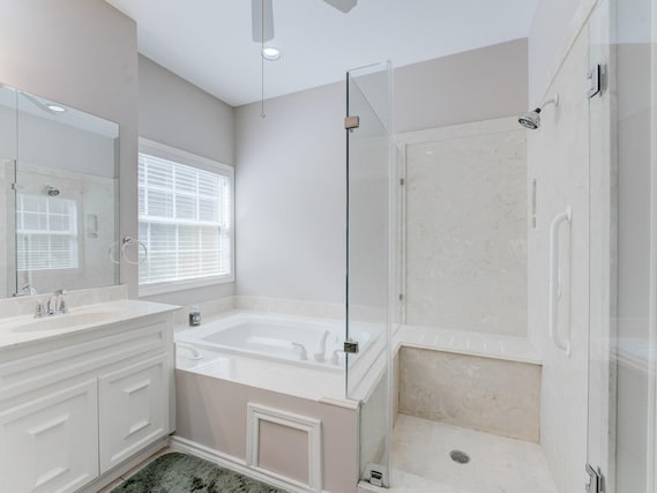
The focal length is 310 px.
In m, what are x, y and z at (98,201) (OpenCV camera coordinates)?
(-1.49, -0.29, 2.04)

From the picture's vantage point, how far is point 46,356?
52.3 inches

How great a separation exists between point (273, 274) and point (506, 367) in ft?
7.49

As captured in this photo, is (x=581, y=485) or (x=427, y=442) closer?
(x=581, y=485)

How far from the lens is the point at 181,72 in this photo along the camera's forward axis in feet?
9.21

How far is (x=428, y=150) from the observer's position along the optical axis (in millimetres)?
2672

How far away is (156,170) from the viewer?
9.00 ft

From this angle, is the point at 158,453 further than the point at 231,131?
No

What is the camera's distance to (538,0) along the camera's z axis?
1996 millimetres

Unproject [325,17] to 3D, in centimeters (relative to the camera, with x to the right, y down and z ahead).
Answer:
(-2, -157, 214)

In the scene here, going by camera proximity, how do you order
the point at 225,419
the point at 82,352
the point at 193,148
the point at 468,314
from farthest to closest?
the point at 193,148 → the point at 468,314 → the point at 225,419 → the point at 82,352

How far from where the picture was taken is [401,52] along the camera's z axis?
8.42ft

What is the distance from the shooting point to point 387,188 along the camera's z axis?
1910mm

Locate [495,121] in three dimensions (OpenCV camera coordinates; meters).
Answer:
(1.33, -0.99, 2.45)

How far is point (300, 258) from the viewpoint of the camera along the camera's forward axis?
3.23 meters

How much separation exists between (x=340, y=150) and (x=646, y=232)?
253 centimetres

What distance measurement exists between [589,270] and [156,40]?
309 cm

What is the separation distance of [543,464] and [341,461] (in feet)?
3.91

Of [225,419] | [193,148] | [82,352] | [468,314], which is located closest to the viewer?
[82,352]

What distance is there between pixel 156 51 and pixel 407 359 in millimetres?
3098

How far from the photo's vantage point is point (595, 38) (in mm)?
1048

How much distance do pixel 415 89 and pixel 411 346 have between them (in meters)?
2.20
